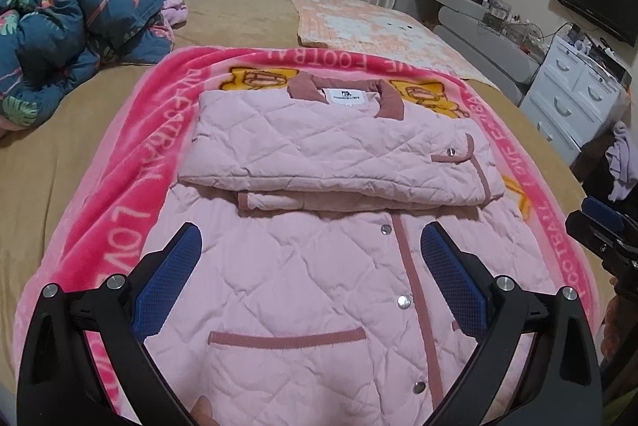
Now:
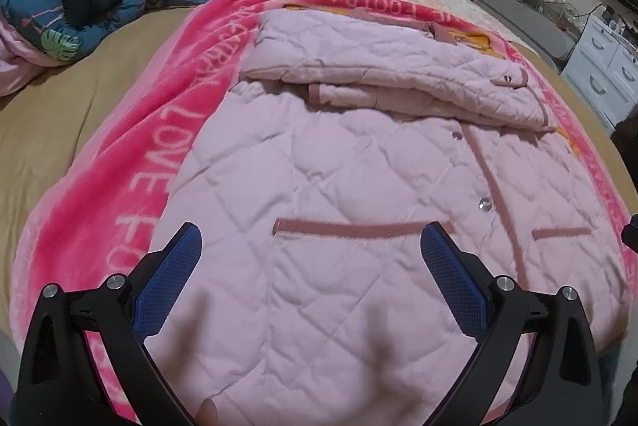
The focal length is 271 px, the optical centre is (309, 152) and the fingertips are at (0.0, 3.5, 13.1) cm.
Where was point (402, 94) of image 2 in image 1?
[330, 195]
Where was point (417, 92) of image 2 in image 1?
[344, 193]
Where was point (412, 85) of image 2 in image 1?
[338, 189]
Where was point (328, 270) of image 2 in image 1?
[250, 373]
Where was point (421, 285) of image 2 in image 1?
[326, 385]
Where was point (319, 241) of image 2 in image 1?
[243, 351]
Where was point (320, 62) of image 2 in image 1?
[246, 171]
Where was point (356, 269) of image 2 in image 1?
[271, 374]
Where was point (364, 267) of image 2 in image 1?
[277, 372]
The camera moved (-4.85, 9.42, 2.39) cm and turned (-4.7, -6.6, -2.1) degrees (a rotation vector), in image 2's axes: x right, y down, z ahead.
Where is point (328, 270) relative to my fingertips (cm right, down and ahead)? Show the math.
In image 1: (250, 373)
Lens distortion: too large to triangulate
Estimated depth ≈ 16.2 cm
Right of the camera ≈ 1.2 cm
Down from the camera ≈ 7.5 cm
From the fingertips = (right, down, depth) - fingertips = (1.2, 7.5, 16.2) - (0.0, 3.5, 13.1) = (1.2, 4.0, 3.1) cm
Would the fingertips close on that exact spot? no
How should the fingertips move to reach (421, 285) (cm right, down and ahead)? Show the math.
In image 1: (326, 385)
Lens distortion: too large to triangulate
Estimated depth ≈ 15.5 cm
Right of the camera ≈ 7.6 cm
Down from the camera ≈ 9.0 cm
From the fingertips = (right, down, depth) - fingertips = (7.6, 9.0, 15.5) - (0.0, 3.5, 13.1) = (7.6, 5.5, 2.4) cm
Would the fingertips close on that exact spot? no
